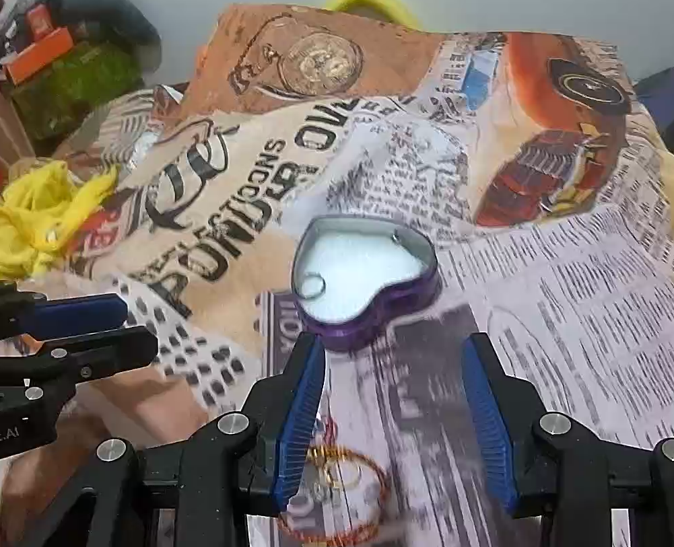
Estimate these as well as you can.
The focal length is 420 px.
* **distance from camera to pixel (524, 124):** 18.8 inches
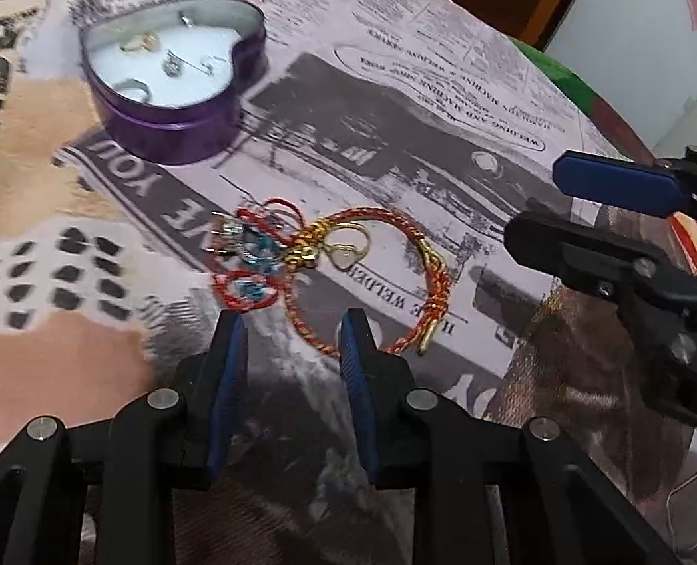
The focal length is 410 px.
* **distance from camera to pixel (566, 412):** 5.1 inches
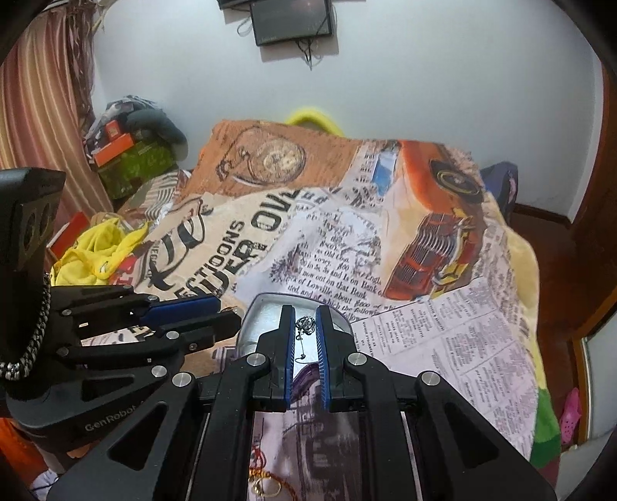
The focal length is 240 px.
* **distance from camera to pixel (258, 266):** 10.3 inches
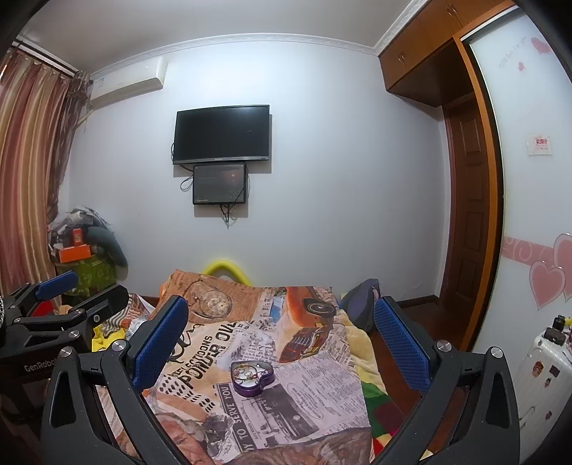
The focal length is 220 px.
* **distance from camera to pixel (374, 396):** 13.7 inches
